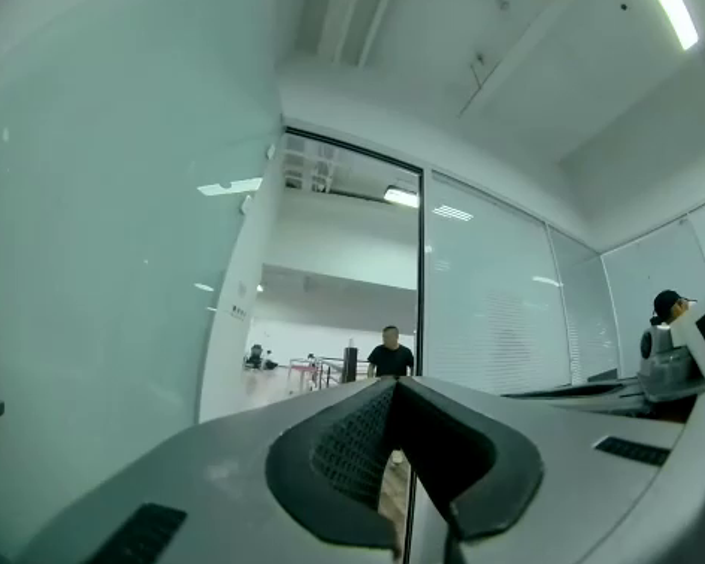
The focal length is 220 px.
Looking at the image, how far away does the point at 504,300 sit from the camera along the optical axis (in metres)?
1.156

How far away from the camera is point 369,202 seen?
133.29 inches

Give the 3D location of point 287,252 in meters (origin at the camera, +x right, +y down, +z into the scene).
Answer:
(-0.837, -0.366, 2.881)

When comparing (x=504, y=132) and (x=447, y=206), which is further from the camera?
(x=504, y=132)

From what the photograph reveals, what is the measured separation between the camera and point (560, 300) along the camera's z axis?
128.6 centimetres

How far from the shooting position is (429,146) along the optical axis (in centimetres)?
133.5

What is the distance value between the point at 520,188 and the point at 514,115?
3.534 ft

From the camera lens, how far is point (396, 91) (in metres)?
1.456

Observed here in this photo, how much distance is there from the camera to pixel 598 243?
1.693 m

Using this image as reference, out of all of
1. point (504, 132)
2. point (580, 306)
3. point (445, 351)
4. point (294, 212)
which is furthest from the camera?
point (294, 212)

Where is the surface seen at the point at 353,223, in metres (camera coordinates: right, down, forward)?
(0.000, -0.859, 3.231)

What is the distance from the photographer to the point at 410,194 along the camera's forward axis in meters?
2.324

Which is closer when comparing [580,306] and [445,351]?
[445,351]

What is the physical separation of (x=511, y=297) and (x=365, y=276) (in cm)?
208.4

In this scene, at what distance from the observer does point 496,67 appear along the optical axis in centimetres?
119.3

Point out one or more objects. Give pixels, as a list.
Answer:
- person (390, 357)
- doorway (342, 290)
- frosted glass door (102, 258)

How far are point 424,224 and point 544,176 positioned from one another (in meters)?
1.891

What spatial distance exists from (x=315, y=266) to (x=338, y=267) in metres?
0.296
